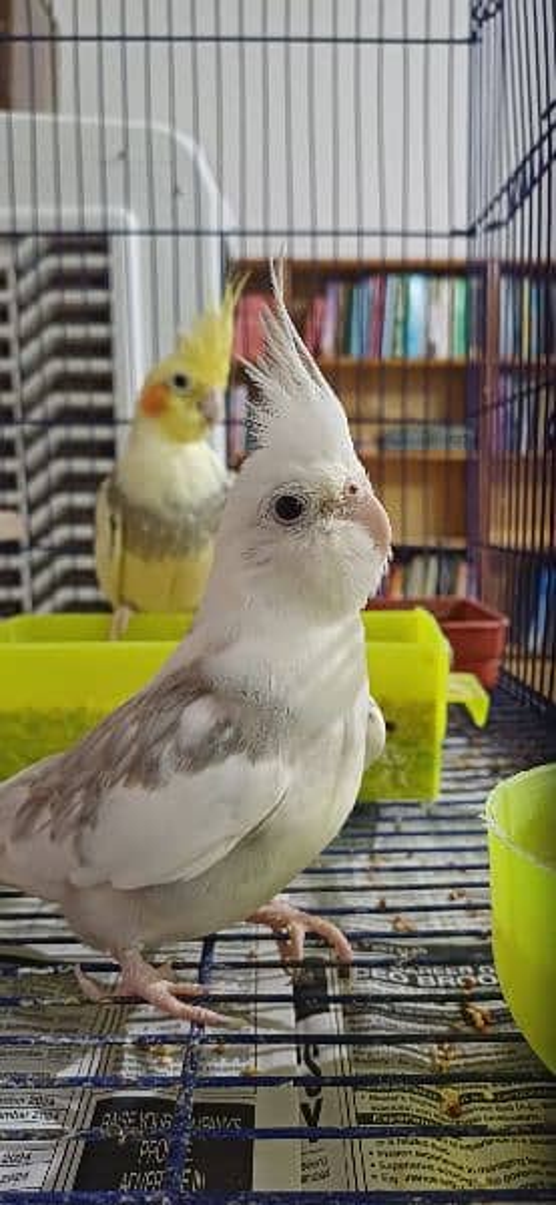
**From this vantage point, how far off is the bookshelf in m?**
4.30 m

**How far is the bookshelf at 386,388 away from the book at 416,318 in m?**
0.26 m

**Depth estimate for the book at 416,318, please. In m, please.**
4.10 m

**Estimate depth: point 63,252. In m, please.**
3.20 m

**Guess how far point 135,284 is from the lens. In m, please.**
3.23 m

**Say the depth of point 243,513. In m, please.**
1.63 m

**Is the gap between the camera and point 348,651 smaller than 3 m?**
yes

**Length of the straight line joining point 348,651 and point 243,513 in m?**
0.18 m

